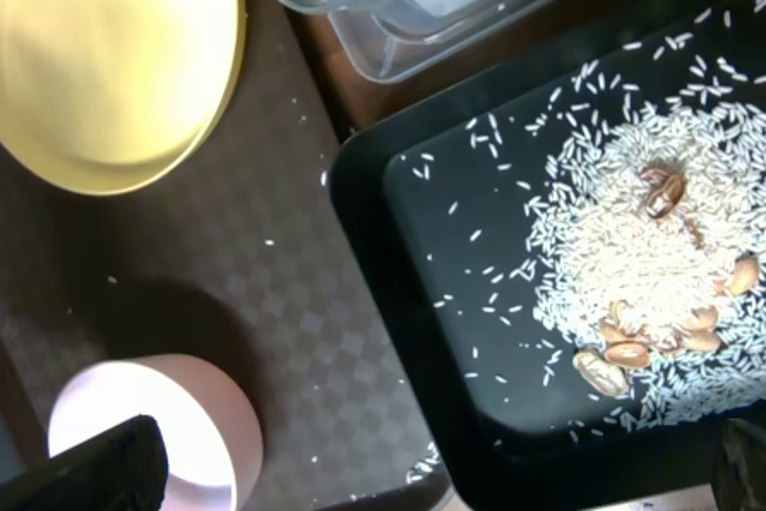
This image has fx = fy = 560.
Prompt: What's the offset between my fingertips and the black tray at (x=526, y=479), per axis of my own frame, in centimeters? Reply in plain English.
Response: Go 4.6 cm right, 14.0 cm down and 13.4 cm forward.

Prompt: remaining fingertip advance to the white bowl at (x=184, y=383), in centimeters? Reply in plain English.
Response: I'd say 17.3 cm.

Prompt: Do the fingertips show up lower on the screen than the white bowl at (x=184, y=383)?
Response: Yes.

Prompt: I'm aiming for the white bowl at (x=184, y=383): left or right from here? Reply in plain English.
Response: That's left.

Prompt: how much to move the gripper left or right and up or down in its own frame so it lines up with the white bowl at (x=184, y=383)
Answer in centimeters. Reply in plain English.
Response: In the gripper's frame, pointing the fingers straight at the white bowl at (x=184, y=383) calls for a shift of 13.5 cm left and 11.2 cm down.

